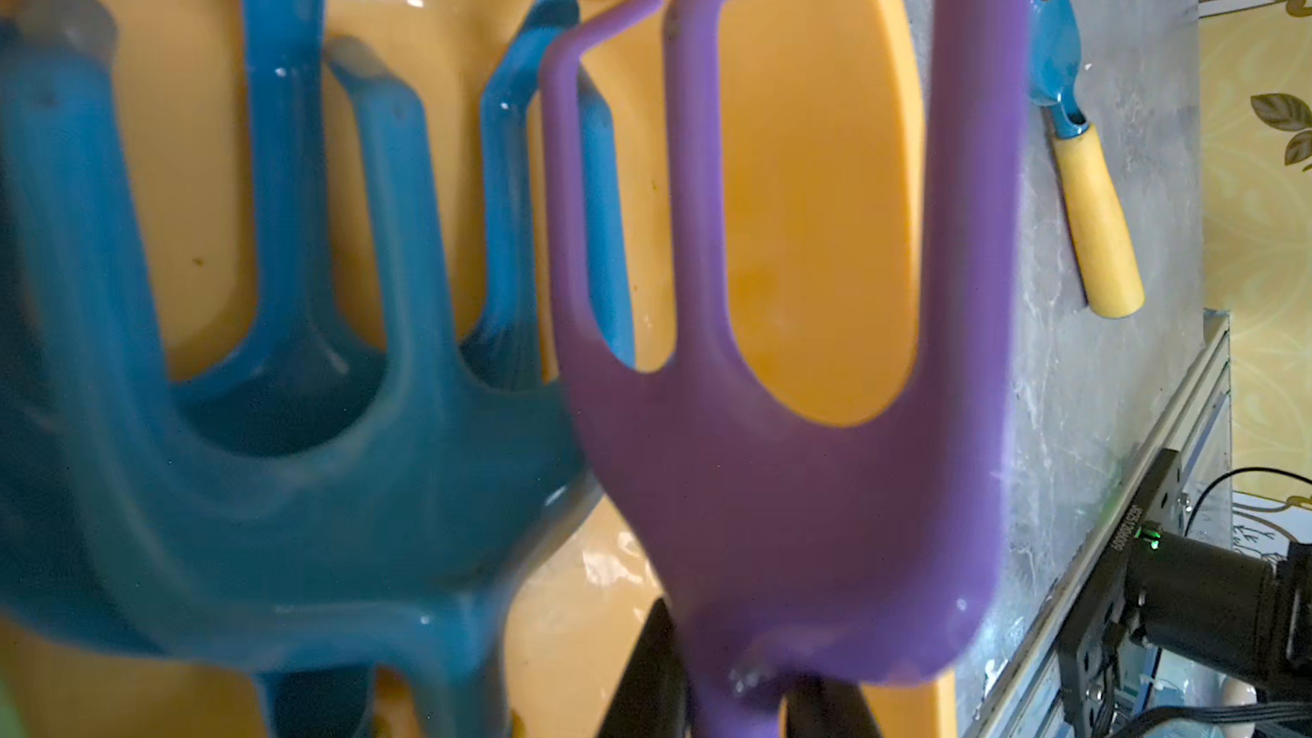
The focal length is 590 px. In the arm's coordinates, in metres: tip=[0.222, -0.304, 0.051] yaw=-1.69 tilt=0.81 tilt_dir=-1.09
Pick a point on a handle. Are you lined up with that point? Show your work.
Handle: at (1103, 245)
Spot straight below the gripper: (596, 539)
Error right in the image ≈ 0.271 m
Error up in the image ≈ 0.066 m
Image right, in the arm's axes = (cos(yaw), sin(yaw)) = (cos(-1.69), sin(-1.69)) = (-0.119, -0.993)
Image up, in the arm's axes = (-sin(yaw), cos(yaw)) = (0.993, -0.119)
Move = error right × image right + error up × image up = 0.271 × (-0.119, -0.993) + 0.066 × (0.993, -0.119) = (0.033, -0.277) m
Target = tip + move = (0.222, -0.304) + (0.033, -0.277) = (0.255, -0.581) m
Distance to move = √(0.033² + (-0.277)²) = 0.279 m
Lined up (within 0.02 m)? 0.279 ≥ 0.02, so no
